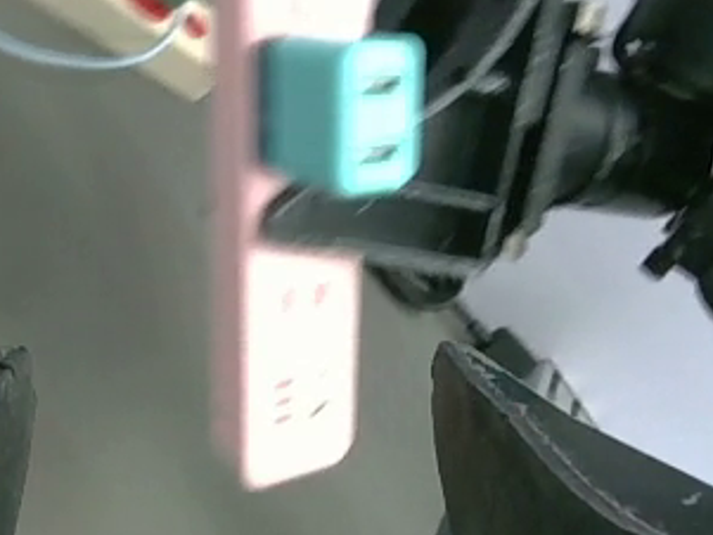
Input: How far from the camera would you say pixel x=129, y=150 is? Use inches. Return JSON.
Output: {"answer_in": 18.7}
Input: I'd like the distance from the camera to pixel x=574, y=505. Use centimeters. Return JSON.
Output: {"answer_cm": 9.0}
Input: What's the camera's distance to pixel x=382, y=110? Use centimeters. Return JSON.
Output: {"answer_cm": 25.0}
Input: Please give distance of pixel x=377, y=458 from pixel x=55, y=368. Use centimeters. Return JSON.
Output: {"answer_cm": 22.3}
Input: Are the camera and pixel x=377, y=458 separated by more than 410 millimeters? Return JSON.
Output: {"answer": true}
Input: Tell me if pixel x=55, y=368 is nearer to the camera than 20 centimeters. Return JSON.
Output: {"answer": false}
